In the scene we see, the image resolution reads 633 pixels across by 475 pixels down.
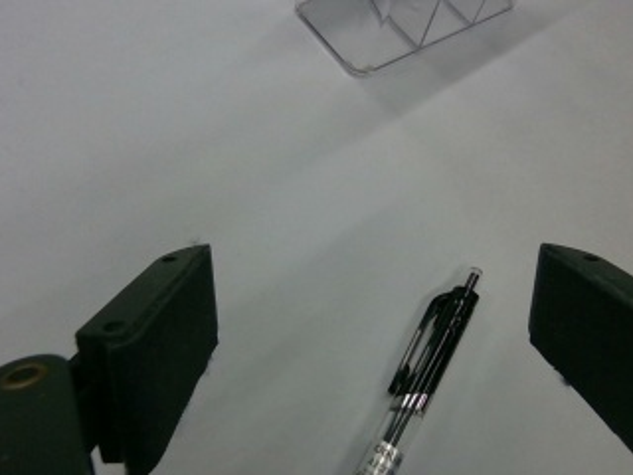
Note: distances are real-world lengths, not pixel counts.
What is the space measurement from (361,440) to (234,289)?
7.0cm

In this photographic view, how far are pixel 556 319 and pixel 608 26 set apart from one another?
10.41 inches

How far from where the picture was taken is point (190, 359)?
88mm

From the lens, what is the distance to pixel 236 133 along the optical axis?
194 millimetres

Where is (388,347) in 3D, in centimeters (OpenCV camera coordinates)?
(2.8, 4.2, 16.2)

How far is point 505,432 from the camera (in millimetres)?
153

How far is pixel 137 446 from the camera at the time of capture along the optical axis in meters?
0.069

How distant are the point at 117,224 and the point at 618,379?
0.165 meters

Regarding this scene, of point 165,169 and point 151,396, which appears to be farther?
point 165,169

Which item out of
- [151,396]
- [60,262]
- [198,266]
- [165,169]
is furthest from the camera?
[165,169]

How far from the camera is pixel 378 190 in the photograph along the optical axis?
19.0 centimetres

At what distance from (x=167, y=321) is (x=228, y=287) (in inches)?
3.44

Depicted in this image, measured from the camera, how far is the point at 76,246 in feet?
0.541

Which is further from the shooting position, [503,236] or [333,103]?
[333,103]

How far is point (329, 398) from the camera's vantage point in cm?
15.1

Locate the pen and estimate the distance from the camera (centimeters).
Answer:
(424, 373), 15.3 centimeters

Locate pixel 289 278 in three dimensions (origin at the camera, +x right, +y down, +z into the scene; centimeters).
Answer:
(-1.0, 1.6, 16.9)

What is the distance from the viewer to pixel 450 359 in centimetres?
15.8
